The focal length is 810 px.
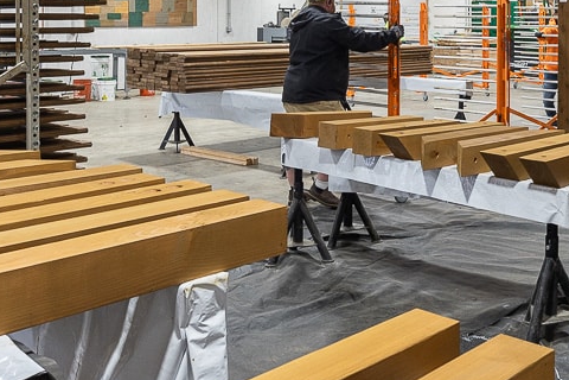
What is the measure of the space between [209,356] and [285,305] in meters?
2.55

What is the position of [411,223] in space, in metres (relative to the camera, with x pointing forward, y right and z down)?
(6.16, 0.97, 0.26)

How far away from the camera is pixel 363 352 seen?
1.28 metres

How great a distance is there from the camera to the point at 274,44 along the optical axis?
35.4 feet

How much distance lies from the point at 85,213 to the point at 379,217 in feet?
14.6

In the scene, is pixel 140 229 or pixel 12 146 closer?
pixel 140 229

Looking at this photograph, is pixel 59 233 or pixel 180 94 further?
pixel 180 94

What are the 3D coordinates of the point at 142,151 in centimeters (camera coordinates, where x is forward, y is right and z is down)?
(1007, -164, -48)

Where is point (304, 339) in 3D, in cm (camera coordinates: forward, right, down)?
(415, 11, 73)

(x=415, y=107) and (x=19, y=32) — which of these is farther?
(x=415, y=107)

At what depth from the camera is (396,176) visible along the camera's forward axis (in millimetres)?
3939

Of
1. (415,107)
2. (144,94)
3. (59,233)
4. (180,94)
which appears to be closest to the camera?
(59,233)

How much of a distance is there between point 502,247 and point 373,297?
1.30 meters

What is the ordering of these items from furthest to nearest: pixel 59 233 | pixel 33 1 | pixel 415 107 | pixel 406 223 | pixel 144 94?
pixel 144 94
pixel 415 107
pixel 406 223
pixel 33 1
pixel 59 233

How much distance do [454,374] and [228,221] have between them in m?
0.93

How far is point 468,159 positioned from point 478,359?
2321 millimetres

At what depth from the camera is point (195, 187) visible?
2392 millimetres

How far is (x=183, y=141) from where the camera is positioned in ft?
35.4

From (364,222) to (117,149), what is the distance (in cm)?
526

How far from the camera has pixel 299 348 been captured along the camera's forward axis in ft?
13.2

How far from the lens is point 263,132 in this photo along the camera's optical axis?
1081cm

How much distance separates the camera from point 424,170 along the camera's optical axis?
373 cm

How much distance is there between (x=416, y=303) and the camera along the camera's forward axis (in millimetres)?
4501
